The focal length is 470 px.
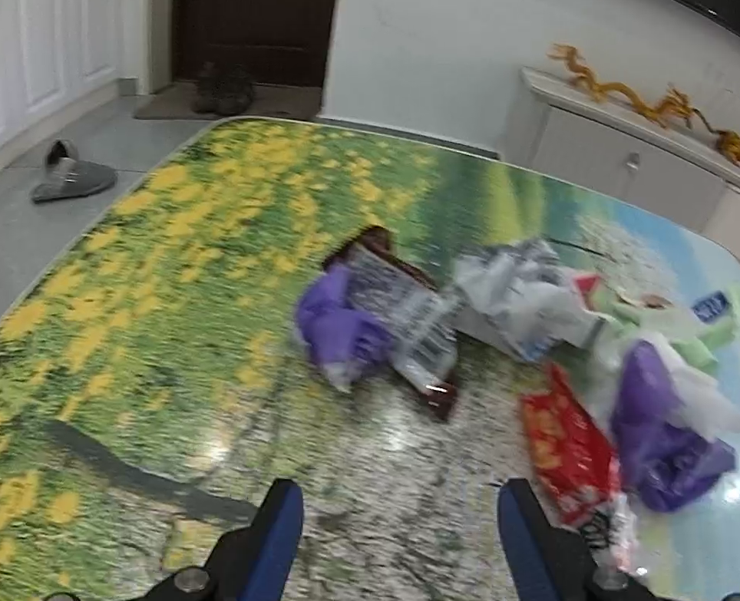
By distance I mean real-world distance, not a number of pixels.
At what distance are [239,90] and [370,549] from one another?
1887mm

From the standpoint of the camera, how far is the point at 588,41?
3.835 ft

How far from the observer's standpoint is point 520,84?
48.50 inches

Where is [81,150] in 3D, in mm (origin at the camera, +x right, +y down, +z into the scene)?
(-1066, -589, 1456)

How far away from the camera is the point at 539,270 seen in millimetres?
221

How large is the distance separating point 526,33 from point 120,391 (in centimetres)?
144.7

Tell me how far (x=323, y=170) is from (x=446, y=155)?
12.9cm

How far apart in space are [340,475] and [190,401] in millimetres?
77

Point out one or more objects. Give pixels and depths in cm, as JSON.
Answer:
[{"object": "table", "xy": [24, 386], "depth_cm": 19.1}, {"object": "red wrapper", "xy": [566, 455], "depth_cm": 16.7}, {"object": "grey slipper", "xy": [71, 179], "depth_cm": 116.2}, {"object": "pale green bag", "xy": [692, 325], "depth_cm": 20.4}, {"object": "printed wrapper", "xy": [332, 325], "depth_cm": 20.1}, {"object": "purple bag", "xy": [662, 440], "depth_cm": 15.6}]

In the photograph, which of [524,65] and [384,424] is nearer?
[384,424]

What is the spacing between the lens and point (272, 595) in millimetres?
79

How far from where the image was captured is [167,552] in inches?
5.77

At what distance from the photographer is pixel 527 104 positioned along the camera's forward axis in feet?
3.74

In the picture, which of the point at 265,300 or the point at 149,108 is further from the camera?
the point at 149,108

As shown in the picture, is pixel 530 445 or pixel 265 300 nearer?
pixel 530 445

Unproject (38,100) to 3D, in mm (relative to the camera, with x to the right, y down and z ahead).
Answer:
(-1303, -839, 1399)

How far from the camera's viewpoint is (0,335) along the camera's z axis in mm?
213

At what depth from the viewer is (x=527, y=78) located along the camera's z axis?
1.15m
